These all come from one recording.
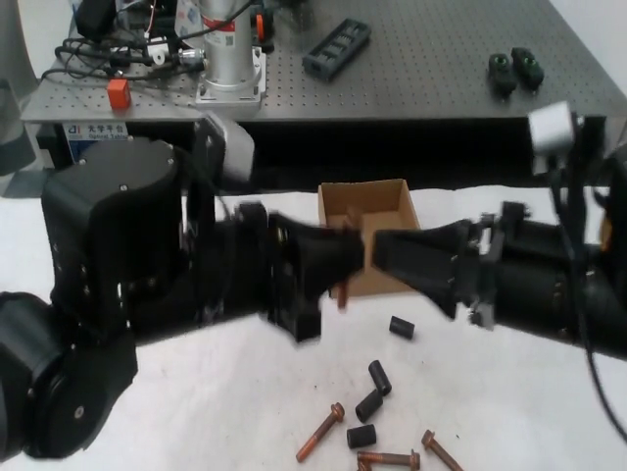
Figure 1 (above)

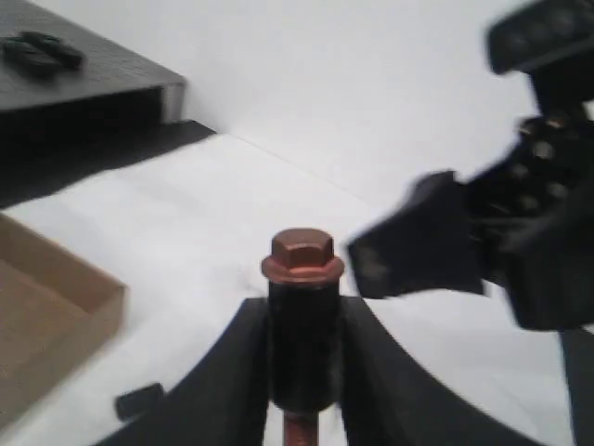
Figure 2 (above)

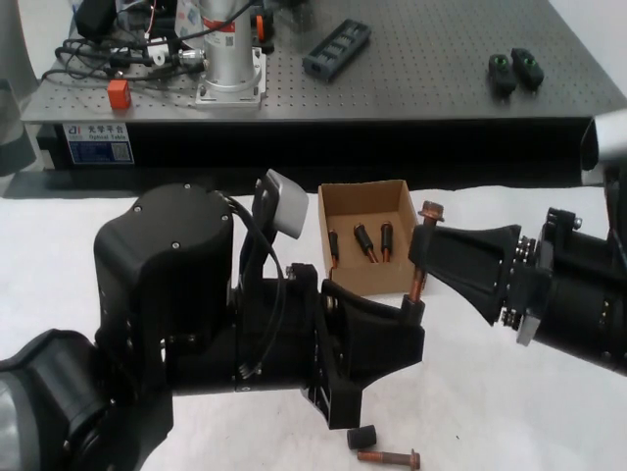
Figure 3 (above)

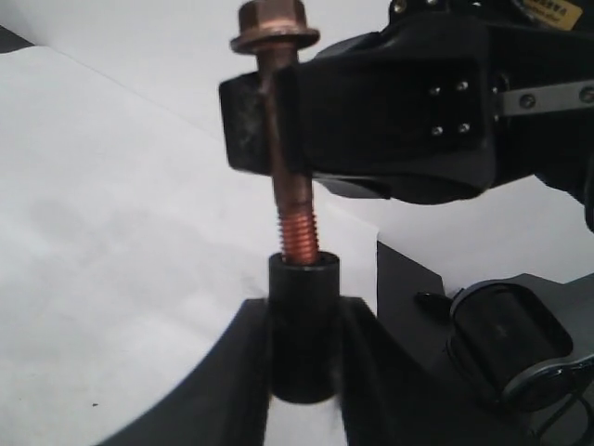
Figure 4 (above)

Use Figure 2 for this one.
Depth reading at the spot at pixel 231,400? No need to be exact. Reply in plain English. The spot at pixel 231,400 sits about 0.07 m away.
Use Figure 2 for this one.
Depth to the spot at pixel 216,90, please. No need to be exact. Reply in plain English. It's about 0.85 m away.
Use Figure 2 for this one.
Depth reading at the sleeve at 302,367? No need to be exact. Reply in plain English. 0.10 m from the camera.
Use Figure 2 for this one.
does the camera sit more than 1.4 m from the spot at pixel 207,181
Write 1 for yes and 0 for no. 0
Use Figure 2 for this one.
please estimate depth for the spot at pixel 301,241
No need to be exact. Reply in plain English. Estimated at 0.11 m.
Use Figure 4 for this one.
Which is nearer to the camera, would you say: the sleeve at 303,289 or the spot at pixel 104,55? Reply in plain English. The sleeve at 303,289.
